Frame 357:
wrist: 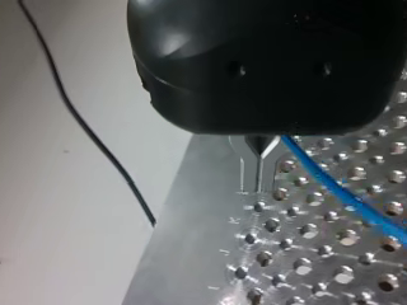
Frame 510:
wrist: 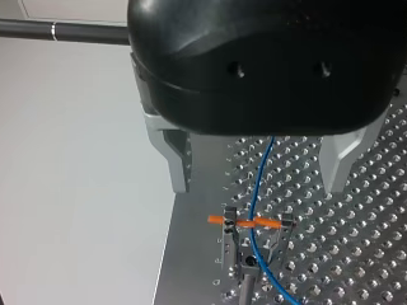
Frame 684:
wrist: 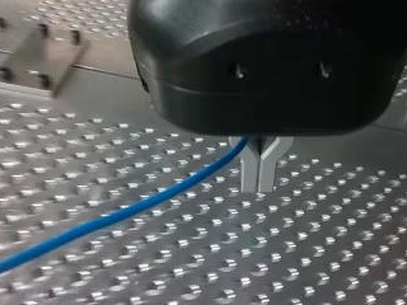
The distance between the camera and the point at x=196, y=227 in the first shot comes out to 23 cm.
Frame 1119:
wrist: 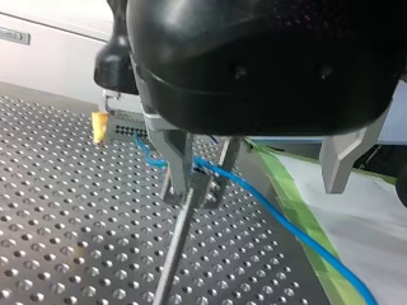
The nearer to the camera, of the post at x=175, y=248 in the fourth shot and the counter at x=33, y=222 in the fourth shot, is the post.
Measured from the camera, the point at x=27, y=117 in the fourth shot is 51 cm away.
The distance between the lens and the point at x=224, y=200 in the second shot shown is 38 cm.
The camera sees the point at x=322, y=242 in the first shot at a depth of 20 cm.
